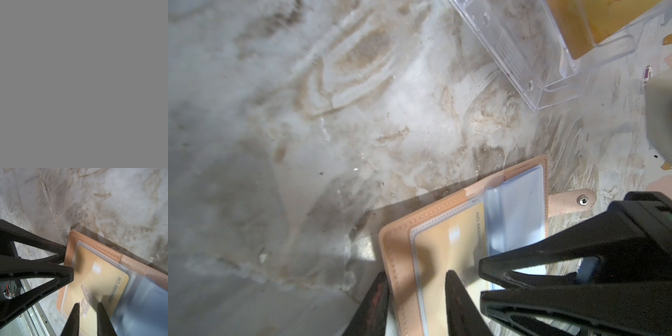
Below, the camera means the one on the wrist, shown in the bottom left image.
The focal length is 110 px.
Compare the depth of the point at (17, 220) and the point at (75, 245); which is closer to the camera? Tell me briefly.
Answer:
the point at (75, 245)
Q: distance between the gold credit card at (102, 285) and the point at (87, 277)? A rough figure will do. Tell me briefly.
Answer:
I'd say 2 cm.
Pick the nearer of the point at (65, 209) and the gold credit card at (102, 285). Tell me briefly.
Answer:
That's the gold credit card at (102, 285).
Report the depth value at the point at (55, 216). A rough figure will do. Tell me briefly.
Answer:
14 cm, roughly.
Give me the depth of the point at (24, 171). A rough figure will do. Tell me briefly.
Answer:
Estimated at 19 cm.
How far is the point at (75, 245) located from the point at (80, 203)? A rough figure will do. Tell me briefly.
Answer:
Straight line: 4 cm.
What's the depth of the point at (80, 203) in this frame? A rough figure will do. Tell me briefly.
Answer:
Close to 11 cm.
